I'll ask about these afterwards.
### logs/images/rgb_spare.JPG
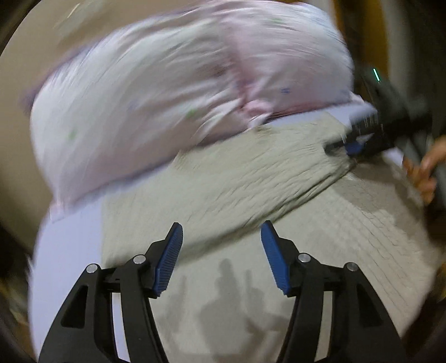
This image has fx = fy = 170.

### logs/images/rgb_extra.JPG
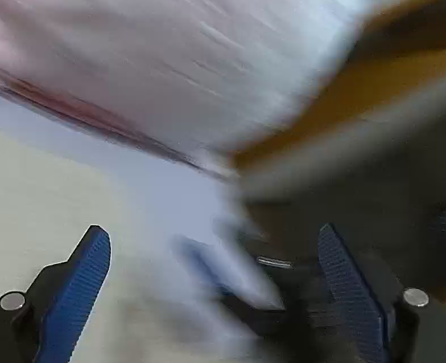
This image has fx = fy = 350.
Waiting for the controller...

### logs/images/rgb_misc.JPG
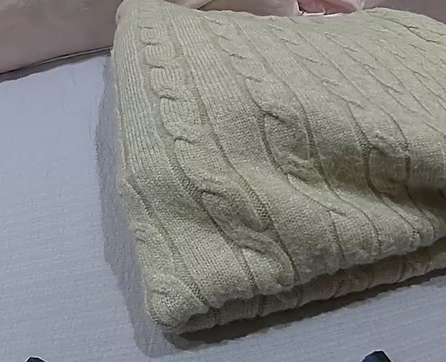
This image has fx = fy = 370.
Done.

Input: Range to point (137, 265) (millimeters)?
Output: 138
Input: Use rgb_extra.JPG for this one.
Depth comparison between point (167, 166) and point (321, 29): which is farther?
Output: point (167, 166)
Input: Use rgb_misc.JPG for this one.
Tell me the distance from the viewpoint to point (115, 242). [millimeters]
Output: 145
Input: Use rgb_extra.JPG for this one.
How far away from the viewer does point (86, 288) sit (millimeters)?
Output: 97
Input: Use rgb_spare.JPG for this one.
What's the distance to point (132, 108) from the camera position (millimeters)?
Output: 267
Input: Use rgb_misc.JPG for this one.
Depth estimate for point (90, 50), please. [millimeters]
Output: 274
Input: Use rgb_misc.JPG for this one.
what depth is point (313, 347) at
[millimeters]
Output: 117
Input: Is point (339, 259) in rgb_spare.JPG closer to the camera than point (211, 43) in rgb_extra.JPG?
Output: yes
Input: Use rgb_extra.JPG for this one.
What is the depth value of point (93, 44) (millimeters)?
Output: 248
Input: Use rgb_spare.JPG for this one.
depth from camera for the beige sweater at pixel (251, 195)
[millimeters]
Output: 243
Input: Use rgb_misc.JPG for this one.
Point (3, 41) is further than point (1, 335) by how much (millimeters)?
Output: 138
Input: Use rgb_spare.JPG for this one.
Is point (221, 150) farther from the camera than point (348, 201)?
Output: yes
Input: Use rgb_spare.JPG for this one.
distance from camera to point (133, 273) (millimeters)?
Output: 65
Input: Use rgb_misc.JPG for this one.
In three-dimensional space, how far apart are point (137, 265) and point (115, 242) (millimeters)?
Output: 15
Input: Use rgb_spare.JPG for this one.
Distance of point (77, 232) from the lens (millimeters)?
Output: 251
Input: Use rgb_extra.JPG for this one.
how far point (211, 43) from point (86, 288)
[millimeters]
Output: 240
